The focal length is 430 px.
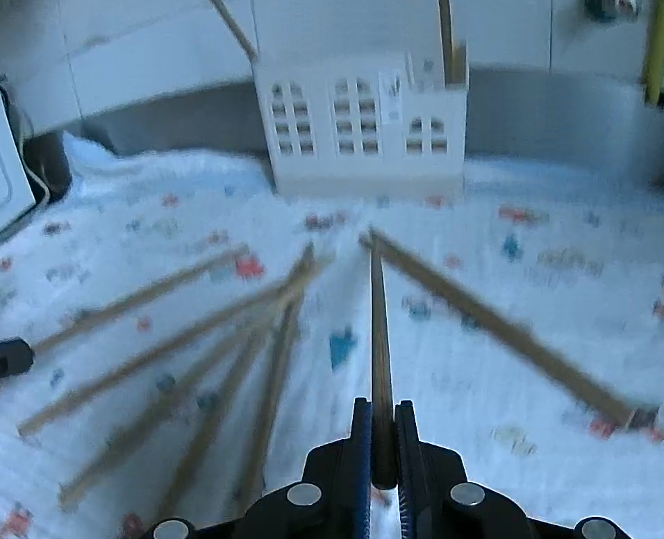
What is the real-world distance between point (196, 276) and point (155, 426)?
0.14 metres

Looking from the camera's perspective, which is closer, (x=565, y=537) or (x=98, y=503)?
(x=565, y=537)

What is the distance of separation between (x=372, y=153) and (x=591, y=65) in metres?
0.27

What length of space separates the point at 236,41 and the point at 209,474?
1.538 feet

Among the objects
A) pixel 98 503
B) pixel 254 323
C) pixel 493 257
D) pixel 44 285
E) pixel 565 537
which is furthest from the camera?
pixel 44 285

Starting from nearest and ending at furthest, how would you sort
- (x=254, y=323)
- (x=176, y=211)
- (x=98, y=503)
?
(x=98, y=503), (x=254, y=323), (x=176, y=211)

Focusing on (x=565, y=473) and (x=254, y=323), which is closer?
(x=565, y=473)

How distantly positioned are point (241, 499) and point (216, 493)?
13 millimetres

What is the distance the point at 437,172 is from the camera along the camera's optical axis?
37.8cm

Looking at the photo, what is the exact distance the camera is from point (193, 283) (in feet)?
1.06

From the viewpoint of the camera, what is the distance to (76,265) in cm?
38.7

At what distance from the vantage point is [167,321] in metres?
0.29

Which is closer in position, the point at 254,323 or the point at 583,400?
the point at 583,400

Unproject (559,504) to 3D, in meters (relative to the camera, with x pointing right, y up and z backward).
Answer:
(0.095, -0.100, -0.143)

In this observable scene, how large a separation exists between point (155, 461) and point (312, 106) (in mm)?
307

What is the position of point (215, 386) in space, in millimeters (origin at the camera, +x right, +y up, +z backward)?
(-67, -65, -231)

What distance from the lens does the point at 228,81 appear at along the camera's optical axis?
0.49 metres

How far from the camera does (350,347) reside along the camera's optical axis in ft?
0.80

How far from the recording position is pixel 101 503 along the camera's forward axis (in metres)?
0.17

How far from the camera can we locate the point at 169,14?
17.80 inches

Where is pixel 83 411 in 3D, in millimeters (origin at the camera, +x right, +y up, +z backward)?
(-160, -85, -227)

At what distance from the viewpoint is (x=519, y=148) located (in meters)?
0.42

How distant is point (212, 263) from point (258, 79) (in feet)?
0.57
